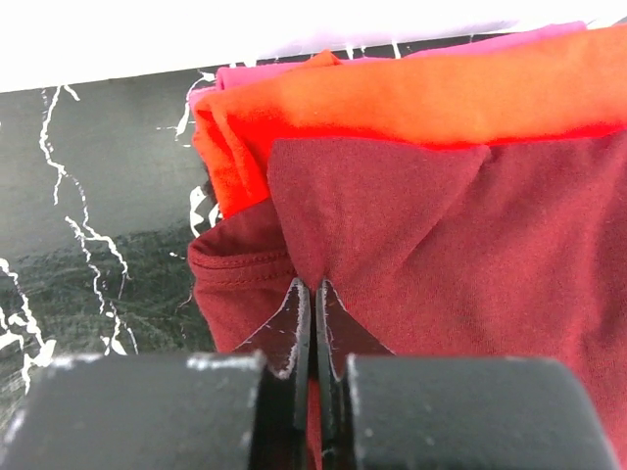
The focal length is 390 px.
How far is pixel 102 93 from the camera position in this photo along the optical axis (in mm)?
212

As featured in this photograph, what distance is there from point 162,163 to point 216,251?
0.098 m

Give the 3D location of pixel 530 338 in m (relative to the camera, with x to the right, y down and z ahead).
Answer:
(0.085, 0.040, 0.152)

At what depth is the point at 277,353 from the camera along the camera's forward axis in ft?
0.262

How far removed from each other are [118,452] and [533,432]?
33 millimetres

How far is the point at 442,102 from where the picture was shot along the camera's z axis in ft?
0.577

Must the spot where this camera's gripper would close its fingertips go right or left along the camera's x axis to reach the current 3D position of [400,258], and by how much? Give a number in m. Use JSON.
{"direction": "right", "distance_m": 0.034}

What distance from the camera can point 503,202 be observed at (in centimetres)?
16.8

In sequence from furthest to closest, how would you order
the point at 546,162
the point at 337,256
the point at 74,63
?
the point at 74,63 > the point at 546,162 > the point at 337,256

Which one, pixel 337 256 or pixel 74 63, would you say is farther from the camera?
pixel 74 63

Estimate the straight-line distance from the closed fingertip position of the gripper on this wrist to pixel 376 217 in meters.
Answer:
0.037

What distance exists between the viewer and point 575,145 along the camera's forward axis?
0.183m

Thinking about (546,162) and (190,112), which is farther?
(190,112)

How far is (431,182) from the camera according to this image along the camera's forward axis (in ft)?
0.529

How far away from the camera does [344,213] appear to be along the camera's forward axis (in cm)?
14.8

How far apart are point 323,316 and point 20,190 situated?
0.621ft

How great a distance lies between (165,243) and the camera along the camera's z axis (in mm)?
215

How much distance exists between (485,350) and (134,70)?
22.8cm

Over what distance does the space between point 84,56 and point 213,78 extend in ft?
0.217

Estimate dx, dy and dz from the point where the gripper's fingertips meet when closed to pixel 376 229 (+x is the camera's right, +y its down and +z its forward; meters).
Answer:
(0.025, -0.023, 0.001)

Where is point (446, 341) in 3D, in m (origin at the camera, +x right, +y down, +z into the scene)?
(0.051, 0.040, 0.150)

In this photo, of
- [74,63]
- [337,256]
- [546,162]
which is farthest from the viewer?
[74,63]

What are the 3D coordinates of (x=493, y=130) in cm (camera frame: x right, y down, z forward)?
(8.5, -5.3, 18.5)

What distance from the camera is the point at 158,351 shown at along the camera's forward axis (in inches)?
8.27

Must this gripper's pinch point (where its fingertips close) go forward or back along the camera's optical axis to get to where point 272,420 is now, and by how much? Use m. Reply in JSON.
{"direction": "back", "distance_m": 0.100}

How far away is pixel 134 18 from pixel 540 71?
0.199 metres
